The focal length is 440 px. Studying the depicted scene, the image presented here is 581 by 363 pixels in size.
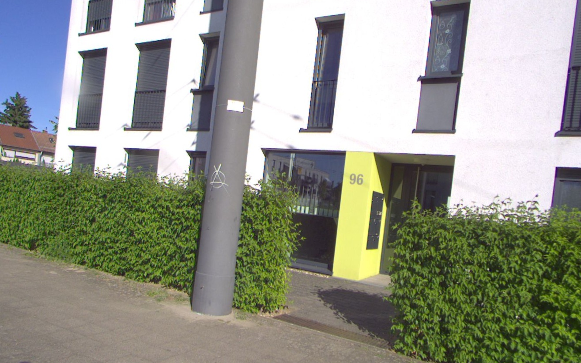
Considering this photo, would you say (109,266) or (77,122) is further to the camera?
(77,122)

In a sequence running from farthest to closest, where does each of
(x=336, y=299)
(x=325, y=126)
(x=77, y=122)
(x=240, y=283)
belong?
(x=77, y=122), (x=325, y=126), (x=336, y=299), (x=240, y=283)

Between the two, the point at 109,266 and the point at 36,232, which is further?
the point at 36,232

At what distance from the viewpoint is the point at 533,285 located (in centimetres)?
414

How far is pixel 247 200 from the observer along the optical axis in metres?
5.80

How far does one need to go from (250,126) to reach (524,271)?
3.37 m

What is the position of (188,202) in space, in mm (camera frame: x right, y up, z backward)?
(-1468, -295, -6198)

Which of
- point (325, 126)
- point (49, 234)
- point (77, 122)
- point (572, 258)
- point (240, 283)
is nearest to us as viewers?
point (572, 258)

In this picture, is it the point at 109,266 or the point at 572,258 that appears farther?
the point at 109,266

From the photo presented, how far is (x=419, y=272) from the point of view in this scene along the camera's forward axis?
4662mm

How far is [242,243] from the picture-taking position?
576 cm

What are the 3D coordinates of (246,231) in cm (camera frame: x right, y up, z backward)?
(-59, -65, -582)

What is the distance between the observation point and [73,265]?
7.30 meters

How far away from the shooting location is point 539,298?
413 centimetres

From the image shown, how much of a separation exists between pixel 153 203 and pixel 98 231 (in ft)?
4.31

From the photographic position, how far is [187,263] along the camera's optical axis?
6.18 meters

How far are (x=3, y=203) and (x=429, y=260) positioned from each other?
842cm

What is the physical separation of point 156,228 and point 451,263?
417 cm

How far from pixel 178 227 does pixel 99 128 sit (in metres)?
8.15

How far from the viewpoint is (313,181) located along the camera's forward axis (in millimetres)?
12538

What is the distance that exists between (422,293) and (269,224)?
2095mm

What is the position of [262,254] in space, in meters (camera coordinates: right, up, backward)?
(-0.37, -0.93, -5.69)

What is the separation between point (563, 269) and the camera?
4047 mm
